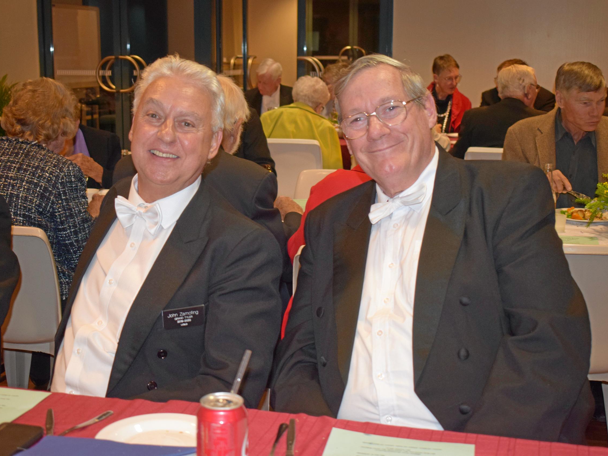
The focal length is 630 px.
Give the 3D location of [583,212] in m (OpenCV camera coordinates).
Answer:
(1.36, -0.08, 3.10)

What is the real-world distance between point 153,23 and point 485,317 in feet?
29.0

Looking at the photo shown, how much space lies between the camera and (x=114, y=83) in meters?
9.05

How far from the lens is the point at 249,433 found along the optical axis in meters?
1.17

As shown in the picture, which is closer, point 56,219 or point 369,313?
point 369,313

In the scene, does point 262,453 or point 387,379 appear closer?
point 262,453

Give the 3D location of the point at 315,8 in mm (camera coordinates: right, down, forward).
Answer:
(171, -3244, 9362)

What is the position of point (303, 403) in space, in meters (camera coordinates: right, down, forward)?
(0.00, 0.44, 1.58)

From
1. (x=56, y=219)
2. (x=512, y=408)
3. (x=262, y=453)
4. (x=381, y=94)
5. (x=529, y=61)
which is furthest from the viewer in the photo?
(x=529, y=61)

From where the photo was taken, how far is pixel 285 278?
2.52 metres

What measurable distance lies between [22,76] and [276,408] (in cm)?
837

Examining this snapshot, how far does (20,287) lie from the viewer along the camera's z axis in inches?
102

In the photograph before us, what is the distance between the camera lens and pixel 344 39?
30.7 feet

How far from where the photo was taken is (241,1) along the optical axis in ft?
31.6

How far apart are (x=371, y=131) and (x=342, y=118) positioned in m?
0.11

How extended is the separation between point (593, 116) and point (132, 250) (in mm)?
2862

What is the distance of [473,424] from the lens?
57.0 inches

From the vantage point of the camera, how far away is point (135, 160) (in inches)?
72.2

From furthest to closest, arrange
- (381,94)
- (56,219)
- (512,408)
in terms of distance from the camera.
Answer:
1. (56,219)
2. (381,94)
3. (512,408)

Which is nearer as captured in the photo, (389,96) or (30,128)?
(389,96)

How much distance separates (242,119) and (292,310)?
1.76m

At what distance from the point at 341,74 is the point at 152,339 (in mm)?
888

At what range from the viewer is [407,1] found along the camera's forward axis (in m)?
8.85
